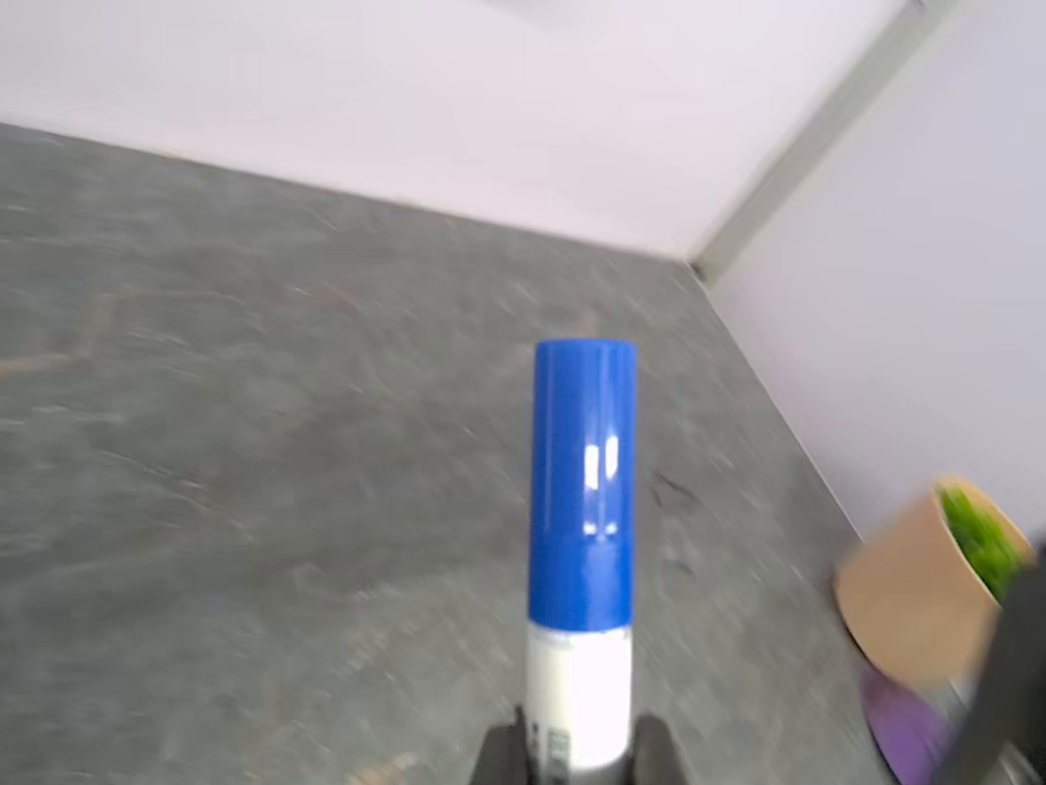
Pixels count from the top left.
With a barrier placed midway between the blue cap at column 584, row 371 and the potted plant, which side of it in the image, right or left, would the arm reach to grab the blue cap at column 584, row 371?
left

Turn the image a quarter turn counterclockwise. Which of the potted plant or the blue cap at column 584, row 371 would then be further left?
the blue cap

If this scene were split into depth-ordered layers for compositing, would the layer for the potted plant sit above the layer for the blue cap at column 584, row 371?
no

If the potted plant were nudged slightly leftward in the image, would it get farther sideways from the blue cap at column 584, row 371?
no

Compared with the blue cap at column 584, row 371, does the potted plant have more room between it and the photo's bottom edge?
no

